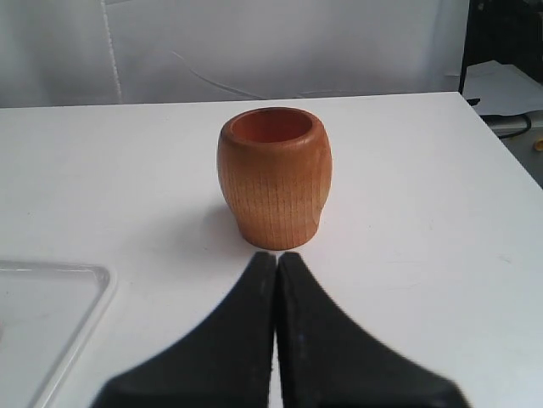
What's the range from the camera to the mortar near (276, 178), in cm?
34.1 centimetres
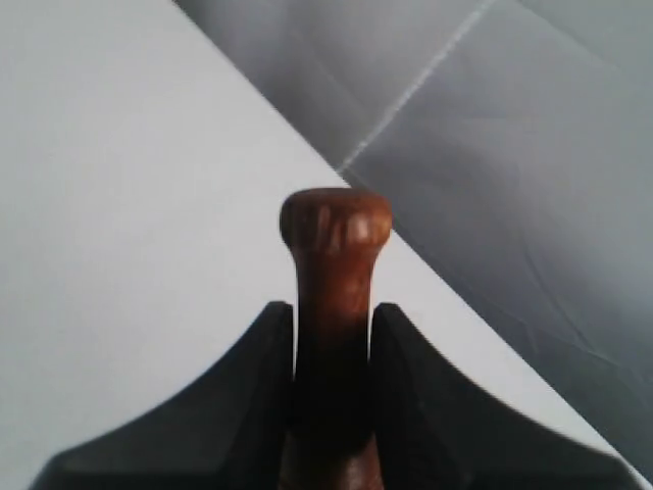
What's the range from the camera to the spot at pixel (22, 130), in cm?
35.0 centimetres
